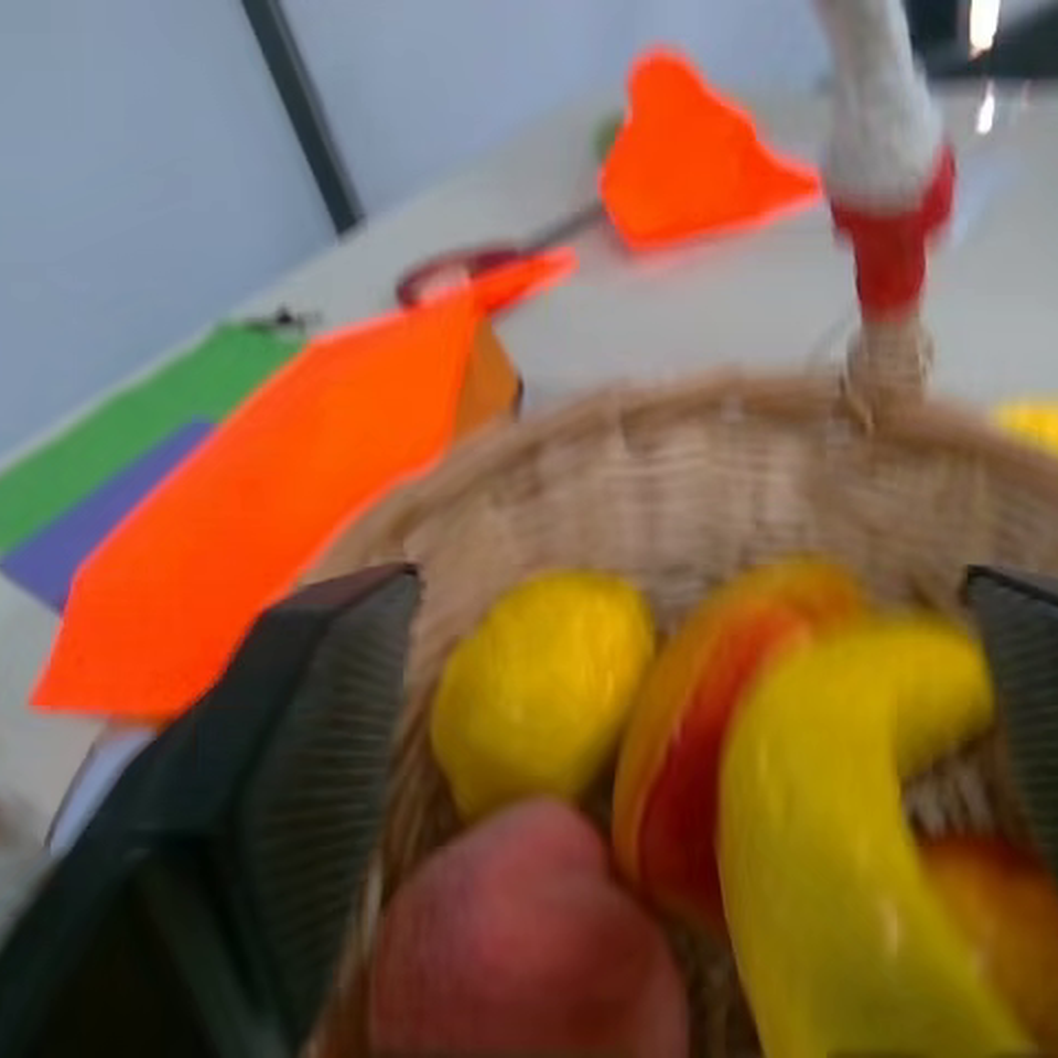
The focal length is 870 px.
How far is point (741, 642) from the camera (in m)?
0.21
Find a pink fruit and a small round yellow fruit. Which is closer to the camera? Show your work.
Pink fruit: pixel (527, 937), depth ≈ 17.0 cm
Small round yellow fruit: pixel (541, 691), depth ≈ 22.8 cm
Compare the depths: 17.0 < 22.8
Closer to the camera: pink fruit
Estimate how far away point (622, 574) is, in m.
0.27
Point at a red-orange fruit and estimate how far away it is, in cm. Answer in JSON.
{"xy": [688, 728], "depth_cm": 20.0}
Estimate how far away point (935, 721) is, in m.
0.17
